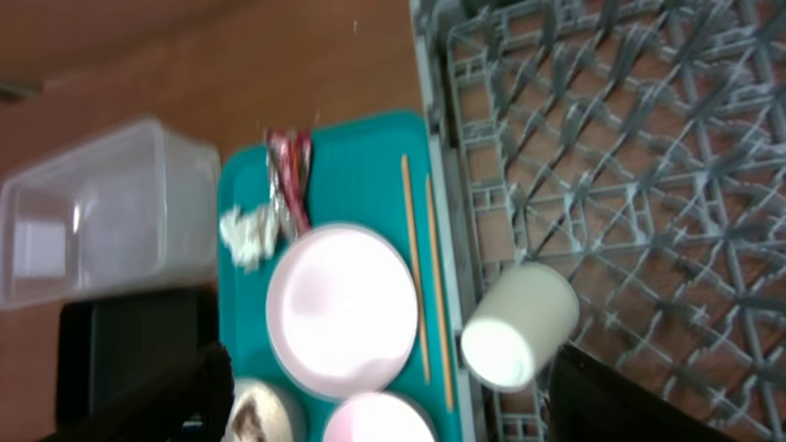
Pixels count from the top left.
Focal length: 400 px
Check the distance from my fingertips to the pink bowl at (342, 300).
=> 368 mm.
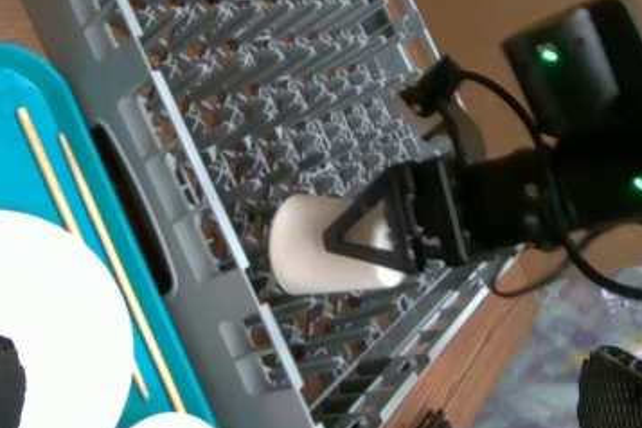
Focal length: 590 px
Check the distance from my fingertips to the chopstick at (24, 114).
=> 420 mm.
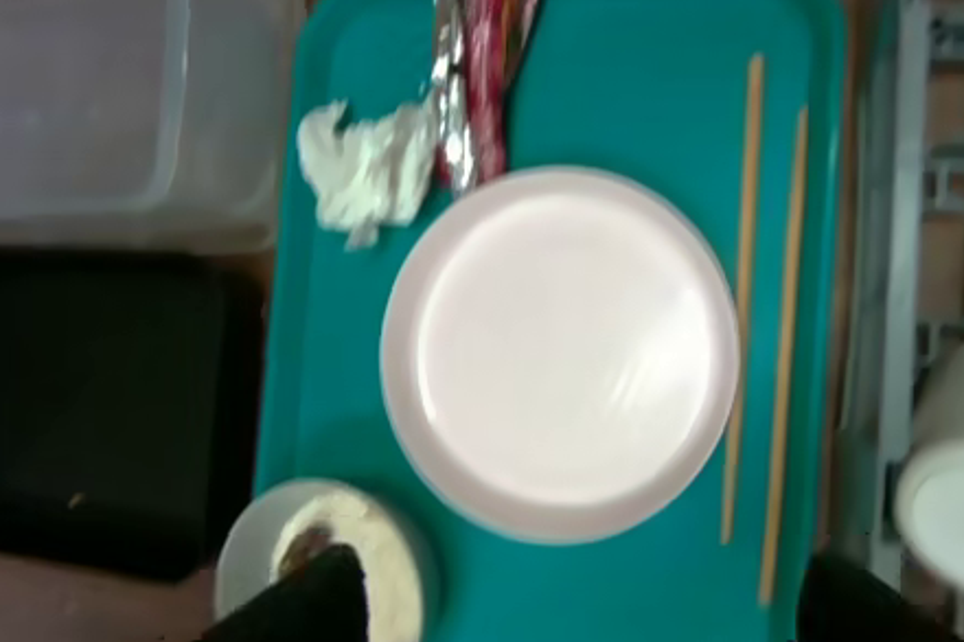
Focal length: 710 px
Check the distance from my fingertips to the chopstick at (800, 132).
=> 306 mm.
